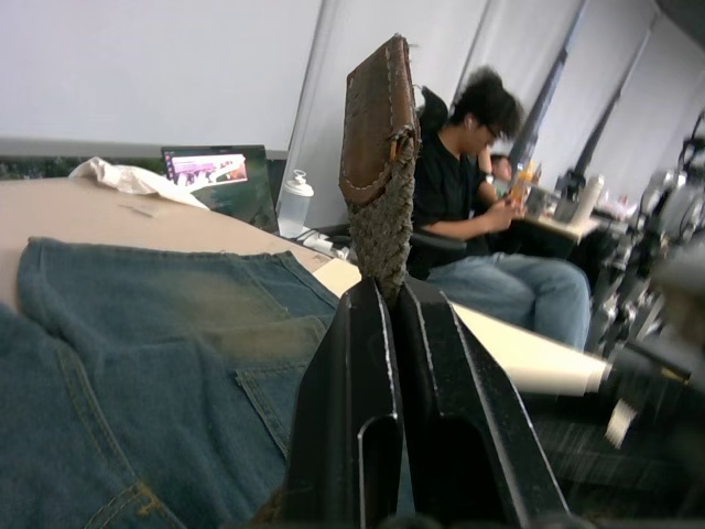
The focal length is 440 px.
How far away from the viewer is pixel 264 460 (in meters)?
0.254

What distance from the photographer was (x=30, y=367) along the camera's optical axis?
0.251m

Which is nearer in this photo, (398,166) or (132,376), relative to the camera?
(398,166)

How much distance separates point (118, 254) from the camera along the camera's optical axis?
415 millimetres

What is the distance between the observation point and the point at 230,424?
0.883ft

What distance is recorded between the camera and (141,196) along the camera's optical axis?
0.615m

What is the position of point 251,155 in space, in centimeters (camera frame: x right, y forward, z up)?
(-23.6, 101.6, 25.3)

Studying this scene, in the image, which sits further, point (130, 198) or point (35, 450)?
point (130, 198)

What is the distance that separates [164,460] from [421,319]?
21.4cm

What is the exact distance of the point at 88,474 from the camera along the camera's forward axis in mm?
208

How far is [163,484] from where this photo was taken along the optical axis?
217 mm

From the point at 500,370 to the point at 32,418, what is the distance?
256 mm

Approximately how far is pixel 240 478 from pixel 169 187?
0.509 metres

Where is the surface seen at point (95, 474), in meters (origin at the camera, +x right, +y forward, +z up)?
(-0.125, 0.209, -0.102)

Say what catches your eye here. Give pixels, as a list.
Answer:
- seated person (446, 182)

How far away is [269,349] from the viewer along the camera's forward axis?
35.3cm

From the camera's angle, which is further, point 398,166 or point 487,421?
point 398,166

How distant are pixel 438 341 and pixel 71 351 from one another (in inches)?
11.17
